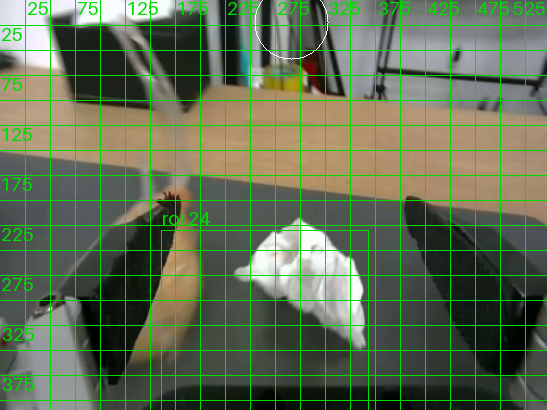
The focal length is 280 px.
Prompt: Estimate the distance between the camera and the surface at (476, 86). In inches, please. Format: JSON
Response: {"result_in": 97.5}

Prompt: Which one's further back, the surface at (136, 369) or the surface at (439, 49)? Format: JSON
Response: {"result": "surface at (439, 49)"}

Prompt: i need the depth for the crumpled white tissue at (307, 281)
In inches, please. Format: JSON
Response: {"result_in": 6.8}

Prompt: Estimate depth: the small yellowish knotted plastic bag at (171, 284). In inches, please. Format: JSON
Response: {"result_in": 6.7}

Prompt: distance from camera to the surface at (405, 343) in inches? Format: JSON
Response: {"result_in": 7.6}

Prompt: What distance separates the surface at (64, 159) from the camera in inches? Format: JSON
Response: {"result_in": 13.0}

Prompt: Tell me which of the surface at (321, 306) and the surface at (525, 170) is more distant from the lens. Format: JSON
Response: {"result": "surface at (525, 170)"}

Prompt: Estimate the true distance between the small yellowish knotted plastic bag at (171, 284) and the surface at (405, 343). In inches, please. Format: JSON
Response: {"result_in": 6.3}

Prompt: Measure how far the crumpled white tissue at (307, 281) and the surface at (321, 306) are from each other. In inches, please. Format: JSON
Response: {"result_in": 0.6}

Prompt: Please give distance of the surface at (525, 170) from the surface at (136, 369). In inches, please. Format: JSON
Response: {"result_in": 18.4}

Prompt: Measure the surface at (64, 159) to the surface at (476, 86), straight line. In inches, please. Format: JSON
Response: {"result_in": 121.4}

